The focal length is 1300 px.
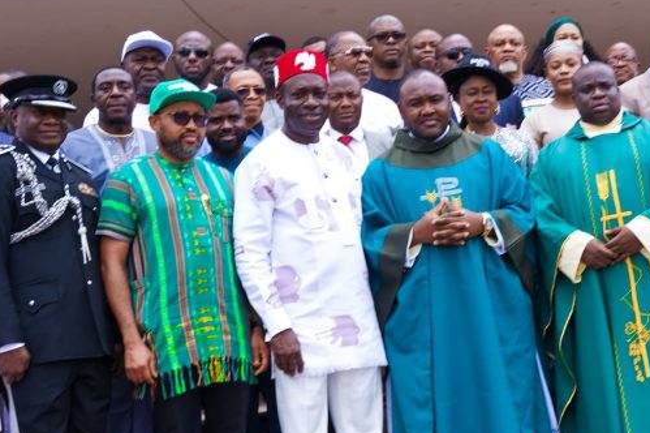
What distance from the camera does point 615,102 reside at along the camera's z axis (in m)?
5.71

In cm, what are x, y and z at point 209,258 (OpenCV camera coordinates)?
(-46, 17, 527)

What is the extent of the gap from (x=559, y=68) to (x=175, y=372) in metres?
2.58

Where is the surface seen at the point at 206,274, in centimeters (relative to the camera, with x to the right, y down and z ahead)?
(-47, 23, 524)

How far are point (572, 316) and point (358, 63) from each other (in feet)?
7.01

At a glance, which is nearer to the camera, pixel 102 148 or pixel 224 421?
pixel 224 421

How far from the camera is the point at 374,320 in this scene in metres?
5.51

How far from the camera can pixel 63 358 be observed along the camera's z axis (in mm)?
4966

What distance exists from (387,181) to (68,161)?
135cm

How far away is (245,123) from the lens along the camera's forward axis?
6417 mm

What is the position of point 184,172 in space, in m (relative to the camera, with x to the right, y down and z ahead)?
(-0.57, -0.18, 5.39)

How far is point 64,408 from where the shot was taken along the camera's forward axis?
502 cm

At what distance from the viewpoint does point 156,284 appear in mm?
5195

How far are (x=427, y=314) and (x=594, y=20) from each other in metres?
7.17

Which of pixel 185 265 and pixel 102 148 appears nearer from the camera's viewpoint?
pixel 185 265

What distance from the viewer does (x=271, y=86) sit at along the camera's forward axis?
7353 mm

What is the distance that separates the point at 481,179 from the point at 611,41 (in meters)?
7.43

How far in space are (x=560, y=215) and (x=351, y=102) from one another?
1107 millimetres

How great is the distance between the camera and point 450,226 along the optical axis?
5.45m

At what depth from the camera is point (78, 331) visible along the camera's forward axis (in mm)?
5011
